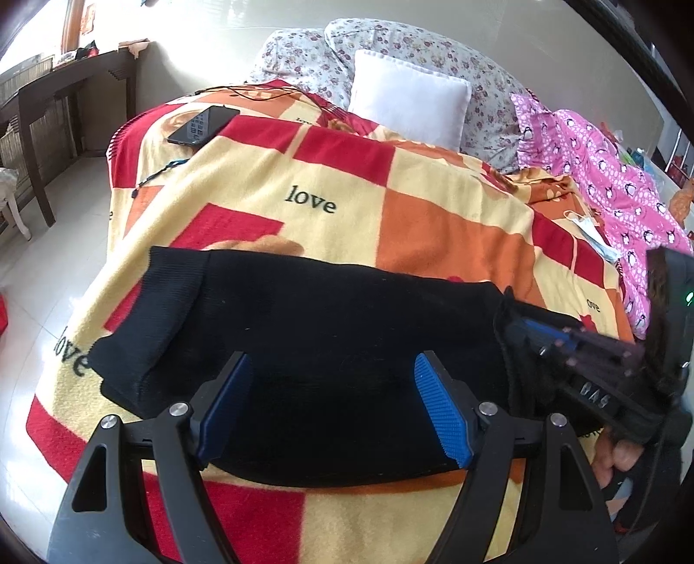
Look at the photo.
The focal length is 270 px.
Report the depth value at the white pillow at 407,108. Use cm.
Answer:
around 64.9 centimetres
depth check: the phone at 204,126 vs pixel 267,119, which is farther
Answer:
the phone at 204,126
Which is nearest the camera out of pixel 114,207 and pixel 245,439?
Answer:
pixel 245,439
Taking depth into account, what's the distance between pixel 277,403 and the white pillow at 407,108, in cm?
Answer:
around 82.1 centimetres
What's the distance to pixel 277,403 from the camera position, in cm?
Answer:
around 12.4 centimetres
